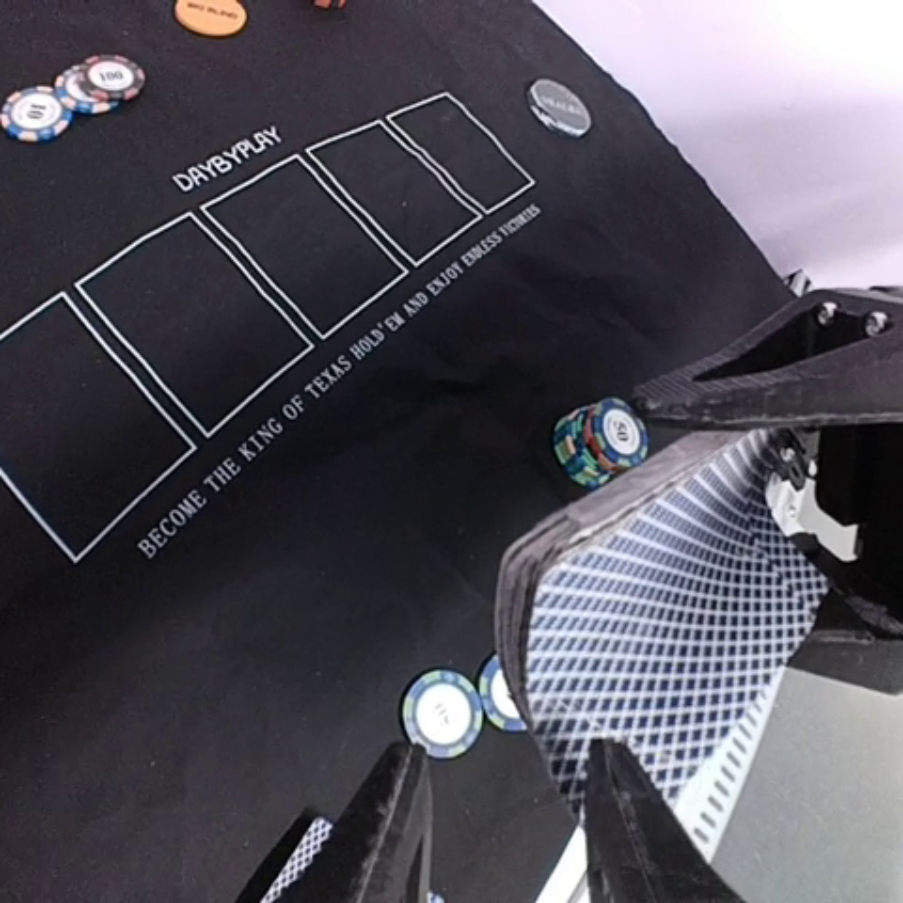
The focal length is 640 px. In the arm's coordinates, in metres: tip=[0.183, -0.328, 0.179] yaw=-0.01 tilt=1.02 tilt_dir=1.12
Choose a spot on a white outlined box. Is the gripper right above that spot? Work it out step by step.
White outlined box: at (74, 546)
Where the gripper would land: (260, 728)
Error right in the picture ~ -0.083 m
Error up in the picture ~ 0.058 m
Picture right, in the arm's axes = (cos(yaw), sin(yaw)) = (cos(-0.01), sin(-0.01)) = (1.000, -0.010)
Picture up, in the arm's axes = (-sin(yaw), cos(yaw)) = (0.010, 1.000)
Move = error right * picture right + error up * picture up = -0.083 * (1.000, -0.010) + 0.058 * (0.010, 1.000) = (-0.082, 0.059) m
Goal = tip + move = (0.183, -0.328) + (-0.082, 0.059) = (0.101, -0.269) m
Length of the move = sqrt((-0.082)**2 + 0.059**2) = 0.101 m
Lined up (within 0.02 m)? 0.101 >= 0.02, so no
